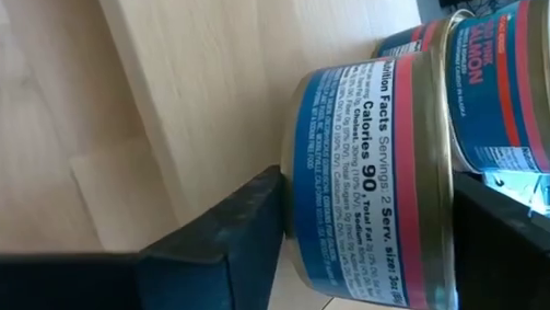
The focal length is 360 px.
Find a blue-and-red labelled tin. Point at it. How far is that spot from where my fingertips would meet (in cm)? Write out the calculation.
Where the fingertips would meet: at (356, 185), depth ≈ 10.9 cm
Blue-and-red labelled tin: at (367, 130), depth ≈ 9.5 cm
Ahead = object depth - fingertip depth = 9.5 - 10.9 = -1.4 cm
Right of the fingertips ≈ 0.2 cm
Down from the fingertips ≈ -1.7 cm
Straight-line distance = √(ahead² + right² + down²) = √((-1.4)² + 0.2² + (-1.7)²) = 2.2 cm
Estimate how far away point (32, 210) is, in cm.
12.4
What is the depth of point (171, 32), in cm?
11.3
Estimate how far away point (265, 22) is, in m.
0.142
